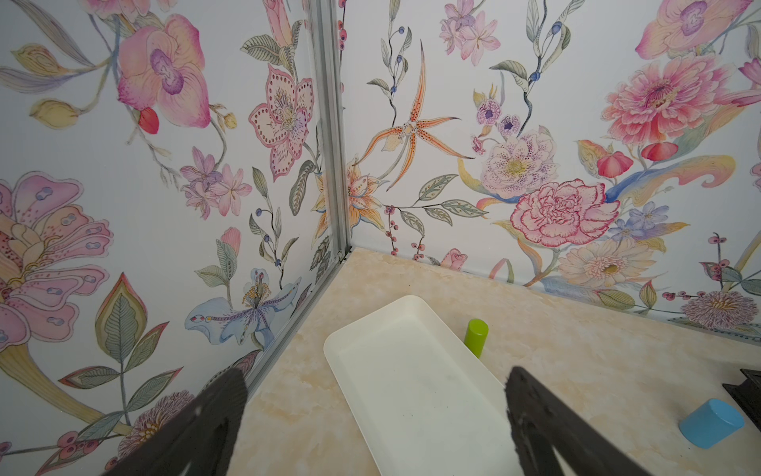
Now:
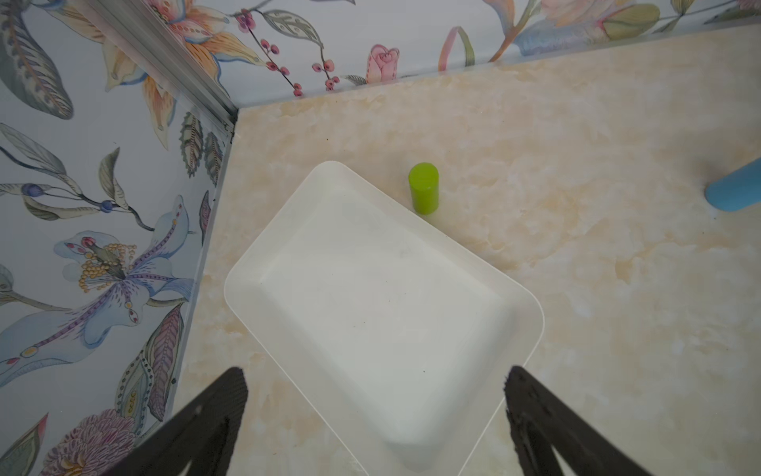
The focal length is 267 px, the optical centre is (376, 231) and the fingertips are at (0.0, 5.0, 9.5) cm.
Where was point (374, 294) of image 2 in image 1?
[422, 398]
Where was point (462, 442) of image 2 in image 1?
out of view
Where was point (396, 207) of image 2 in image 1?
[455, 341]
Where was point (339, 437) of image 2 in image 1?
out of view
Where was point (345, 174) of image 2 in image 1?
[423, 309]
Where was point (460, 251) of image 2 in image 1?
[497, 392]
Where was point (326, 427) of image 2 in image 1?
out of view
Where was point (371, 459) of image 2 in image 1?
out of view
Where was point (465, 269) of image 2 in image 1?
[496, 409]
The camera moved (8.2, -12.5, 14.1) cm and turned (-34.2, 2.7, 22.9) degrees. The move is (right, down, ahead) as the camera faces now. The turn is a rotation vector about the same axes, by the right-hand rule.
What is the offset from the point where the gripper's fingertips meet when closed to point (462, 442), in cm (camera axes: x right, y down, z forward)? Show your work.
Same point in image 1: out of view, so can't triangulate
Depth by eye ≈ 22.0 cm
Right of the camera ≈ 7.1 cm
Down from the camera ≈ 16.2 cm
From the fingertips = (right, down, depth) − fingertips = (7.1, 16.2, 22.0) − (0.0, 5.0, 9.5) = (7.1, 11.2, 12.5) cm
If I closed now, would that point be between the fingertips? no
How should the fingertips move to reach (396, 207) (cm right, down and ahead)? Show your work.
Same point in image 1: (455, 341)
Lens distortion: small, but non-square pixels can throw off triangulation
Depth by eye ≈ 28.0 cm
Right of the camera = (x − centre x) × depth ÷ focal length = (396 − 376) × 28.0 ÷ 267 = 2.1 cm
Down from the camera = (y − centre y) × depth ÷ focal length = (207 − 231) × 28.0 ÷ 267 = -2.5 cm
From the fingertips = (right, down, depth) − fingertips = (2.1, -2.5, 28.0) − (0.0, 5.0, 9.5) = (2.1, -7.5, 18.5) cm
If I closed now, would that point be between the fingertips? no
